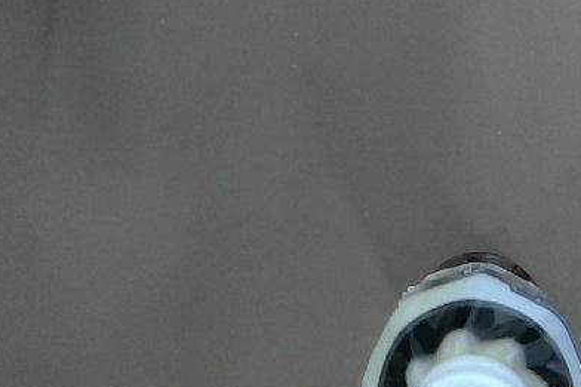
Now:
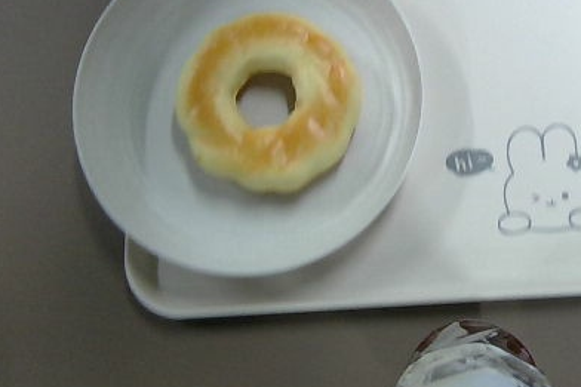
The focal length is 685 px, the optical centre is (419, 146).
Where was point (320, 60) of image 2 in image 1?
out of view
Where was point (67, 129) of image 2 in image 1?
out of view
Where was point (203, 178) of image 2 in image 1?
out of view
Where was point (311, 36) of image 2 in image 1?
out of view
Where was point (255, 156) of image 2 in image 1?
out of view
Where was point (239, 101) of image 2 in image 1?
out of view
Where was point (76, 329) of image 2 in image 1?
out of view
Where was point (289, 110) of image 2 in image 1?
out of view
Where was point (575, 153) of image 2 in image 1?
out of view
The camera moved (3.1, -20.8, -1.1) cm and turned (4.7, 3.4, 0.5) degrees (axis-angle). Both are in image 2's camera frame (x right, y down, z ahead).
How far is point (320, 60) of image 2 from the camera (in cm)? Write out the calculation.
Same point in image 1: out of view, so can't triangulate
Estimated depth ≈ 39.3 cm
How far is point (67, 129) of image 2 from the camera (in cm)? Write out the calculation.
Same point in image 1: out of view, so can't triangulate
Estimated depth ≈ 42.6 cm
